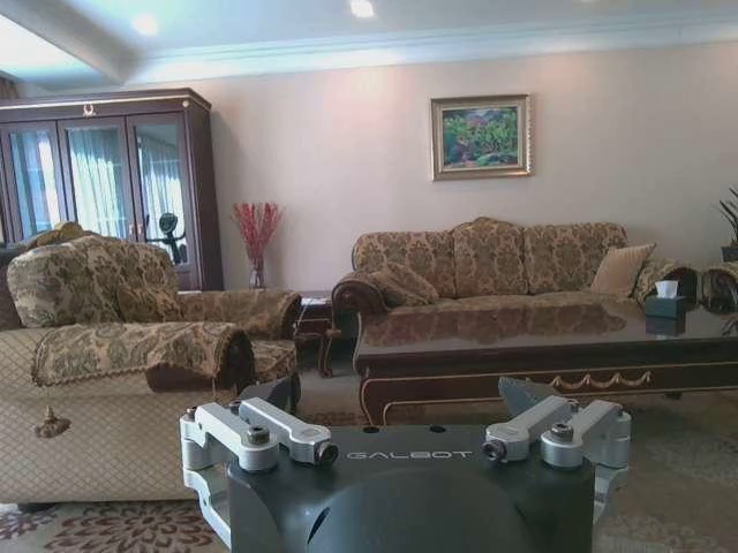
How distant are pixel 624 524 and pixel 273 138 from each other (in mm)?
3335

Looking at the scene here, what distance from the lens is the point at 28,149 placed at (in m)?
3.331

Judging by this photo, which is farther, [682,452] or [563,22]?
[563,22]

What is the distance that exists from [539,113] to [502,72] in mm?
434

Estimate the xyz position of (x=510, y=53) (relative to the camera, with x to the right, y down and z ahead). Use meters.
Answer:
(1.082, -1.785, 3.510)

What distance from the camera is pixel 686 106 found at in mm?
3499

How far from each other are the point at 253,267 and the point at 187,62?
1.724 meters

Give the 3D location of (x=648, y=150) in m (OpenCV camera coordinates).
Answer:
(2.180, -1.041, 3.539)

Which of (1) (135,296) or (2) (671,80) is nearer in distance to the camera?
(1) (135,296)

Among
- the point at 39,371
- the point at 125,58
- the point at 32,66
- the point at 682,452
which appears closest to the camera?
the point at 39,371

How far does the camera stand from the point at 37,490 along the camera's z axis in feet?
5.076

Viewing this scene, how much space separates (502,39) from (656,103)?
1302 mm

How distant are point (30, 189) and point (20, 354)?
2.641 metres

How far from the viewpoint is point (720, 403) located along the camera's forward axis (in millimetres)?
2238

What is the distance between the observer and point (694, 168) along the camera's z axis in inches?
139.07

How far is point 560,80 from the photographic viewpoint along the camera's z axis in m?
3.518

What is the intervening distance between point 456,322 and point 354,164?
196.0cm

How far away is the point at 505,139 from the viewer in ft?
11.717

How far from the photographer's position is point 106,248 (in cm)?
186.5

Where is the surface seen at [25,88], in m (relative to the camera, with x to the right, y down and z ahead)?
(-2.778, -1.567, 3.621)

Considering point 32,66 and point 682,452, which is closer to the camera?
point 682,452

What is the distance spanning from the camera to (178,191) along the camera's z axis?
10.988 feet

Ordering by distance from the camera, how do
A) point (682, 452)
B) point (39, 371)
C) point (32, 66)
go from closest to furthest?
point (39, 371) < point (682, 452) < point (32, 66)
